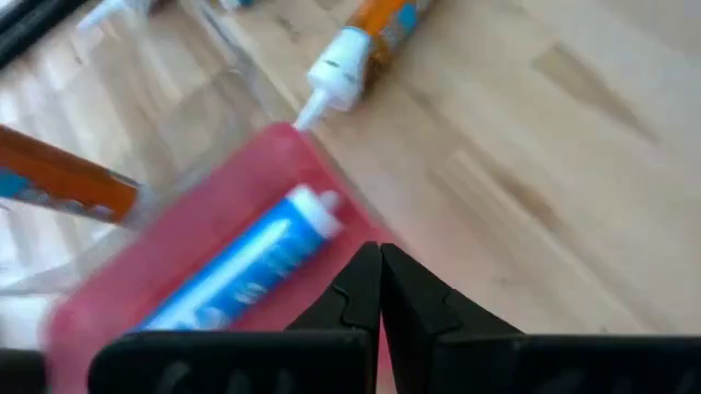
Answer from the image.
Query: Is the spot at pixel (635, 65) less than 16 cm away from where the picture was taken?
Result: No.
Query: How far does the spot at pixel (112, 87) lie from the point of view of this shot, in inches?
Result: About 17.8 in.
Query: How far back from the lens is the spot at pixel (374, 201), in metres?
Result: Approximately 0.314 m.
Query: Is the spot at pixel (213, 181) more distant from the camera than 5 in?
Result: Yes.
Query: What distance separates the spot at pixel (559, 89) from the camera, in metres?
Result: It's 0.302 m away.
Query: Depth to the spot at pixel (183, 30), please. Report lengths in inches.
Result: That's 17.7 in.
